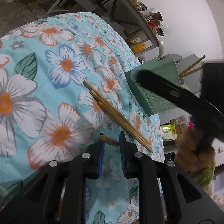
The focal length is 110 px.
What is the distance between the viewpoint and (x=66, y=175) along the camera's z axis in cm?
6.4

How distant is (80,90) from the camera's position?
4.73 inches

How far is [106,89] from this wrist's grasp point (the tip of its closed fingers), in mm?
80

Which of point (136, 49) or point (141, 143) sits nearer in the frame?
point (141, 143)

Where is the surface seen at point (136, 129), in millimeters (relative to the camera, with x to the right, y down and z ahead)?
(49, 35, 207)

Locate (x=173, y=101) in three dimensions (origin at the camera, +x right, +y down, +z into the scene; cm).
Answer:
(6.1, -1.0, 9.2)

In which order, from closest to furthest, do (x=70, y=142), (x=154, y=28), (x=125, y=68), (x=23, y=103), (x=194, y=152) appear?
1. (x=23, y=103)
2. (x=70, y=142)
3. (x=194, y=152)
4. (x=125, y=68)
5. (x=154, y=28)

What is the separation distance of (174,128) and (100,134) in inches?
67.75

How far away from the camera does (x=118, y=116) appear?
170mm

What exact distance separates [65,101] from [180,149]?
194 mm

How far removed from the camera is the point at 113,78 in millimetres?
198

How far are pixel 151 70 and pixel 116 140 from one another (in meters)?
0.184

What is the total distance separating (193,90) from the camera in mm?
1779

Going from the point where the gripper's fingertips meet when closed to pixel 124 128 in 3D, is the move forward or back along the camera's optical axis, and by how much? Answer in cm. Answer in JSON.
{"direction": "forward", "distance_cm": 4.9}

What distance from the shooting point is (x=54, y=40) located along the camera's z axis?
0.097 meters

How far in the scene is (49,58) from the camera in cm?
9.0

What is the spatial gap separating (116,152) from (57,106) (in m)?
0.100

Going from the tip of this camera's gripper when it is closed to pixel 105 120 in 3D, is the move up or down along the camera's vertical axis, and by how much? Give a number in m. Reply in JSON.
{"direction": "up", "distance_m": 0.020}

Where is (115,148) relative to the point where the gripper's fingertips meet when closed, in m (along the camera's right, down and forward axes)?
(0.004, 0.019, 0.011)

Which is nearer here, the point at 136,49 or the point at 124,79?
the point at 124,79

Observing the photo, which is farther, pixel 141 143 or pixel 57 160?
pixel 141 143

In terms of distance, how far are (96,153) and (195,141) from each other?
14.2cm

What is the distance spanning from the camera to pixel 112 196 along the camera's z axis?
0.106m

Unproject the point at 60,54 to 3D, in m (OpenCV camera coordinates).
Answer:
(-0.063, -0.071, 0.105)

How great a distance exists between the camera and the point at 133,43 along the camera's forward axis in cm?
158.4

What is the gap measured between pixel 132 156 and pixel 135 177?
19mm

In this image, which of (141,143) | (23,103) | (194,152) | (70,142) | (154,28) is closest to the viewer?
(23,103)
